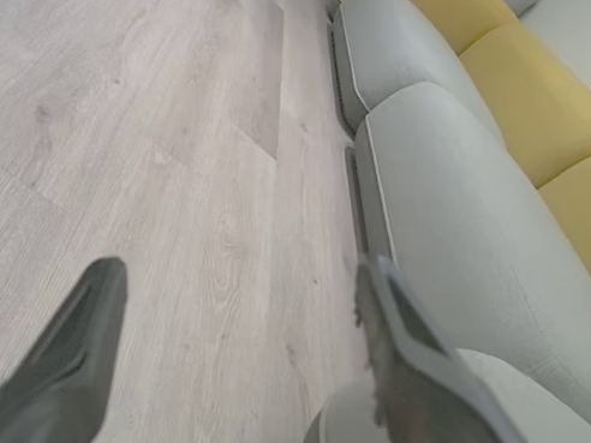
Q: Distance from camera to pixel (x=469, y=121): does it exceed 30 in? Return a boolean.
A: True
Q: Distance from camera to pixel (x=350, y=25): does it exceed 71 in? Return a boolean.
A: True
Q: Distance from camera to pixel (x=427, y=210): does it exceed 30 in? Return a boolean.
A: True
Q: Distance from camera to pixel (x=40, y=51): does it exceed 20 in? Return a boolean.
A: True
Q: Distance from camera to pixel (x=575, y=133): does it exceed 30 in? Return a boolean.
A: True
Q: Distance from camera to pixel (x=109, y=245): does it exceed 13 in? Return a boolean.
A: True
